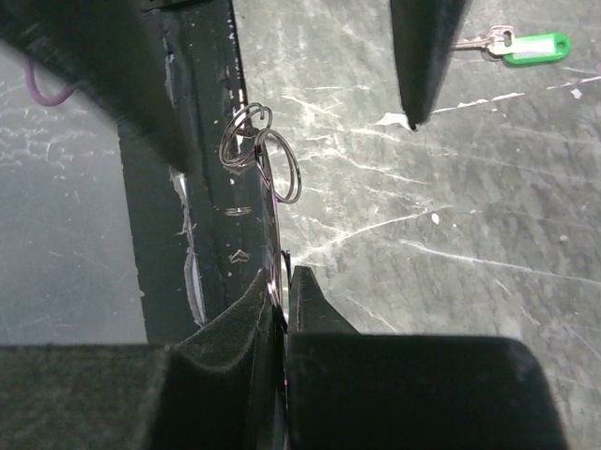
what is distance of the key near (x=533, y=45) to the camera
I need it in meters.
0.307 meters

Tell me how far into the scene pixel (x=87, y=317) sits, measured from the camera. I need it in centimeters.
36.0 centimeters

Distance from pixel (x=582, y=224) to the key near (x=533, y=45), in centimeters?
14.2 centimeters

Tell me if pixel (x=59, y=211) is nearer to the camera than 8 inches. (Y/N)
N

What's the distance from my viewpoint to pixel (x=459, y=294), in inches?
12.3 inches

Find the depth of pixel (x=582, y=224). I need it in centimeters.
29.9 centimeters

